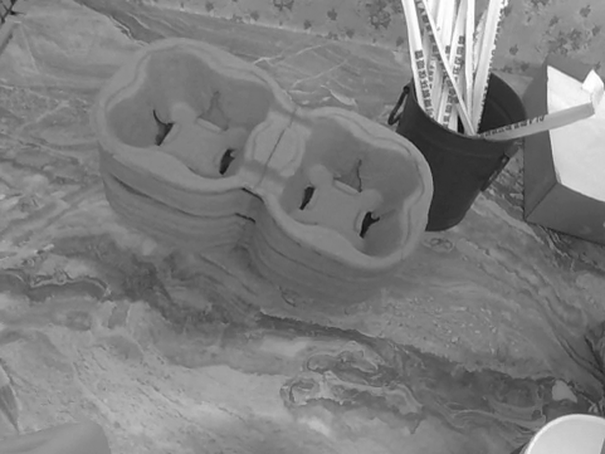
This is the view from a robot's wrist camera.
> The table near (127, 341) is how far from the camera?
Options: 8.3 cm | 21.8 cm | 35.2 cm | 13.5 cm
35.2 cm
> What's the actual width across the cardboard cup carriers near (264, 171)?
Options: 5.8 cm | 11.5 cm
11.5 cm
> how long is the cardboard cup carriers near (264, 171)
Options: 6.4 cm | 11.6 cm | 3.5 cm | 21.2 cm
21.2 cm
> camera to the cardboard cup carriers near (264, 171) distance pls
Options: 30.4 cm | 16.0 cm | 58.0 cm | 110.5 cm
30.4 cm
